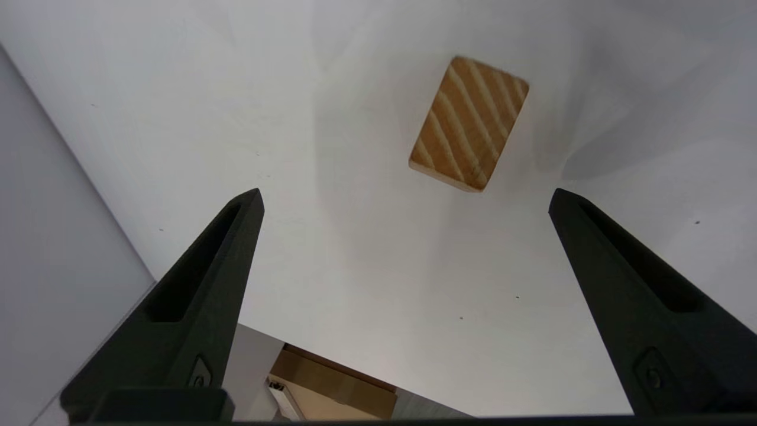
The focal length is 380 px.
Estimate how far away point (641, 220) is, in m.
0.135
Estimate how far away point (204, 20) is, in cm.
13.9
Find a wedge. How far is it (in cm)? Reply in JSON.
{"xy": [469, 123], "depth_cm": 11.6}
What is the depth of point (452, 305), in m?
0.211
